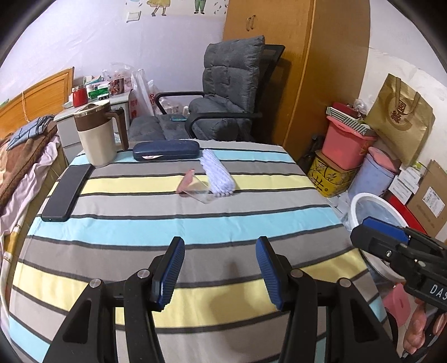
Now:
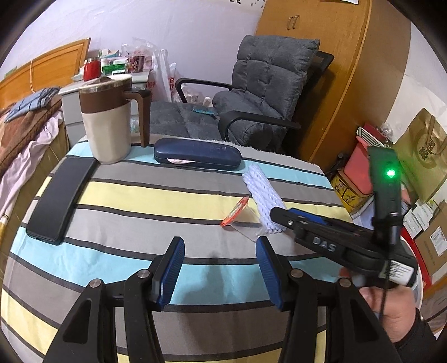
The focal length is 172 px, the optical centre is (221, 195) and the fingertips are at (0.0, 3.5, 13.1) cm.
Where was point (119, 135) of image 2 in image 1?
[106, 144]
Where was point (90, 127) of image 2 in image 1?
[85, 141]
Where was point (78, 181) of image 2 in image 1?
[79, 179]
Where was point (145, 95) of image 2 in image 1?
[120, 113]
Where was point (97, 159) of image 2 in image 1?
[92, 164]
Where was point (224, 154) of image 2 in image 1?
[184, 147]
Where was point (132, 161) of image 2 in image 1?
[117, 162]
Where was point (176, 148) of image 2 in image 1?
[148, 148]
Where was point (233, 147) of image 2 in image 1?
[192, 141]
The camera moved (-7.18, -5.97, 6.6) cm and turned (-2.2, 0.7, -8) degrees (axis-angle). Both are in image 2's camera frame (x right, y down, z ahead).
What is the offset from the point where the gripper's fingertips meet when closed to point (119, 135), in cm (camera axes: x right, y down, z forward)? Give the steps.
Match in image 1: (106, 144)
Lens distortion: too large to triangulate
Estimated depth ≈ 21.6 cm
Right of the camera ≈ -15.5 cm
Down from the camera ≈ -9.2 cm
From the fingertips = (right, down, depth) - fingertips = (-15.5, -9.2, 21.6) - (0.0, 3.5, 13.1) = (-15.5, -12.7, 8.5) cm
Is that point where the fingertips would close? no
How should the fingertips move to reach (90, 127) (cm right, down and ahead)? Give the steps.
Match in image 1: (85, 141)
Lens distortion: too large to triangulate
Estimated depth ≈ 18.1 cm
Right of the camera ≈ -19.0 cm
Down from the camera ≈ -9.9 cm
From the fingertips = (right, down, depth) - fingertips = (-19.0, -9.9, 18.1) - (0.0, 3.5, 13.1) = (-19.0, -13.4, 5.0) cm
Is that point where the fingertips would close? no
